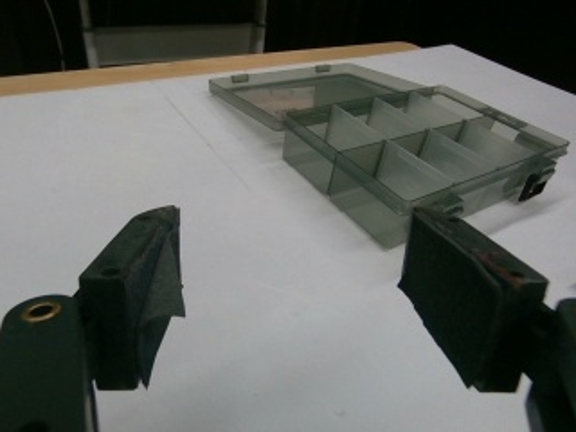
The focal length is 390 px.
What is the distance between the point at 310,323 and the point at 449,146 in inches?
7.34

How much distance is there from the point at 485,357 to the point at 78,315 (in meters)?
0.073

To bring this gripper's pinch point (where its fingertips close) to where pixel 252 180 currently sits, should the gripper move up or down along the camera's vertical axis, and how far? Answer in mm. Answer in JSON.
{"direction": "up", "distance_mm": 35}

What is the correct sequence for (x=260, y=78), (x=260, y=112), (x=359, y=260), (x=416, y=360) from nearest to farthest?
(x=416, y=360)
(x=359, y=260)
(x=260, y=112)
(x=260, y=78)

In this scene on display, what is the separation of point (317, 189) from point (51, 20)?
1564 millimetres

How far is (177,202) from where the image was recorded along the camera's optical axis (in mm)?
269

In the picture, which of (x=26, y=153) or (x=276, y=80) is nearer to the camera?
(x=26, y=153)

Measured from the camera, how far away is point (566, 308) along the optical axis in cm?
6.9

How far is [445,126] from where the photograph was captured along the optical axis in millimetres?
332

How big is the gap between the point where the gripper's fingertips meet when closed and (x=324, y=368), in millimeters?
103

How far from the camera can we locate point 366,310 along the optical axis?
0.729 feet

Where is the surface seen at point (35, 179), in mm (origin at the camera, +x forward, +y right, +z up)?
(265, -181, 27)

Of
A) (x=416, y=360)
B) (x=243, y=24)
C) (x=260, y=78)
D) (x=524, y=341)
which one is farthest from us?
(x=243, y=24)

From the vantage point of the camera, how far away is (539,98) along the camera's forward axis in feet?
1.803

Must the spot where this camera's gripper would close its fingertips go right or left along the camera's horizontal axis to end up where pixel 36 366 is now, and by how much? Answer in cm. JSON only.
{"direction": "left", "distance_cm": 3.5}

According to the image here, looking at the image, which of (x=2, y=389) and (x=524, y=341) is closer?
(x=2, y=389)

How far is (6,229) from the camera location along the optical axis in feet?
0.737

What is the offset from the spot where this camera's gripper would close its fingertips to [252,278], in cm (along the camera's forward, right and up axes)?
(11.3, -2.1, -2.9)

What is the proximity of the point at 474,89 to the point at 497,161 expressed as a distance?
0.259 metres

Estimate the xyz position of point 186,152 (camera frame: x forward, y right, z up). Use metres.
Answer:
(0.322, -0.086, 0.054)

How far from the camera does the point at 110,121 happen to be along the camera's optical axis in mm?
343

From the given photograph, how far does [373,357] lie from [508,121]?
277 mm

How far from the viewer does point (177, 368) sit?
0.178 m

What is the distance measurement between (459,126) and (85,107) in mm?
341

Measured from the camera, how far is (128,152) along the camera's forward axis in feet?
1.016

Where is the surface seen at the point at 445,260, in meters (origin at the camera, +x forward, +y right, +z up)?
(0.087, 0.034, -0.009)

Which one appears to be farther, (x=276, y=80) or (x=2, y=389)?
(x=276, y=80)
